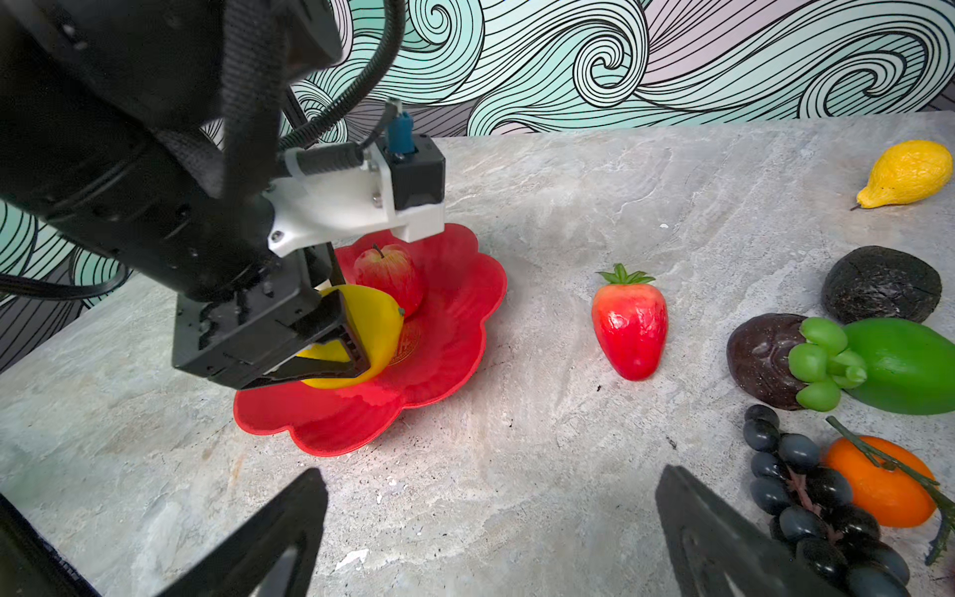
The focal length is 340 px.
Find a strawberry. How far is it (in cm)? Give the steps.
Pixel: (628, 312)
Endpoints: (619, 373), (638, 271)
Span in the image = √((638 − 619)² + (373 − 271)²) = 104 px
True span ≈ 8.0 cm
Distance from the camera = focal length × true span / span in the image = 340 × 8.0 / 104 = 26.2 cm
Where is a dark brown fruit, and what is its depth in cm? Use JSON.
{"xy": [761, 343], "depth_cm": 21.8}
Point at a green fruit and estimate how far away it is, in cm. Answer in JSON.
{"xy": [807, 355], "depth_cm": 19.5}
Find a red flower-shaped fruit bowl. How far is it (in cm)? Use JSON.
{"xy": [333, 421], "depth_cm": 27.4}
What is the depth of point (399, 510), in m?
0.241
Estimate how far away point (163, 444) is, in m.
0.323
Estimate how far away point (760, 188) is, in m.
0.394
